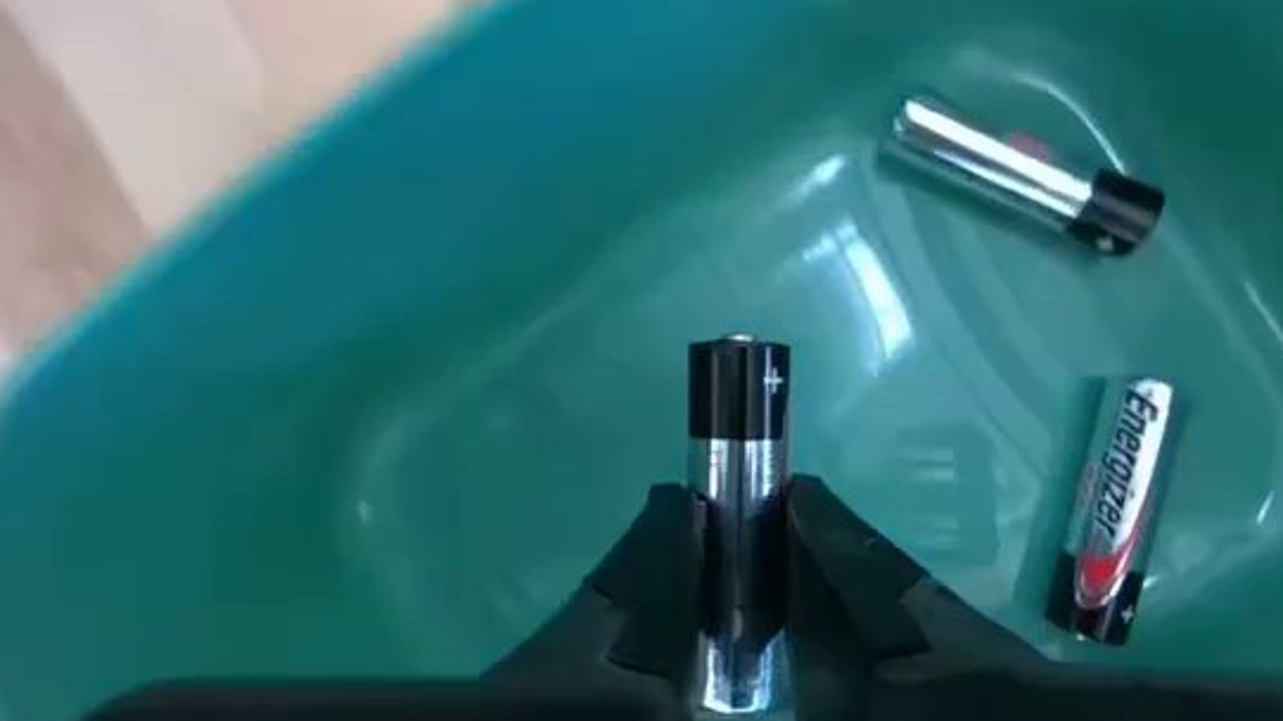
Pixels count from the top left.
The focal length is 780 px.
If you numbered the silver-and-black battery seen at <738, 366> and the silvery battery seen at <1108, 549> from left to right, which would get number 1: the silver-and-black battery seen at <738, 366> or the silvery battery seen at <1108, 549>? The silver-and-black battery.
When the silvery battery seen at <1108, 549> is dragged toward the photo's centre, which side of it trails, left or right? Right.
